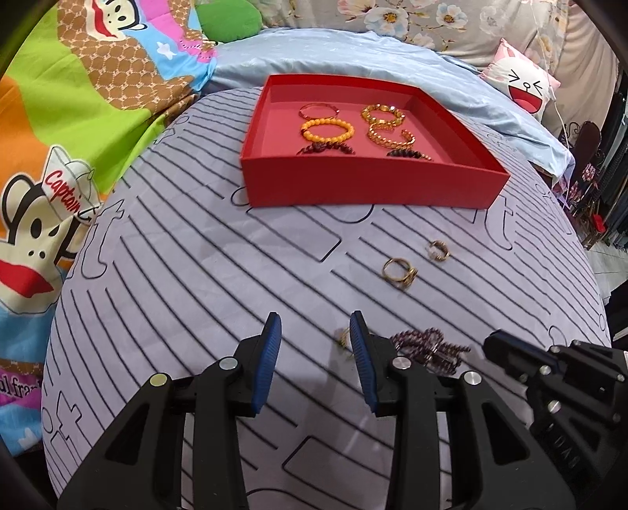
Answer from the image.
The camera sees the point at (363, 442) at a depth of 4.1 inches.
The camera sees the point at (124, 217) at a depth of 7.1 inches.
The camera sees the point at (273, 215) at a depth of 7.4 inches.
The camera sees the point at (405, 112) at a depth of 12.8 inches.
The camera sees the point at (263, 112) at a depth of 9.8 inches.
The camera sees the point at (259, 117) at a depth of 8.5 inches.
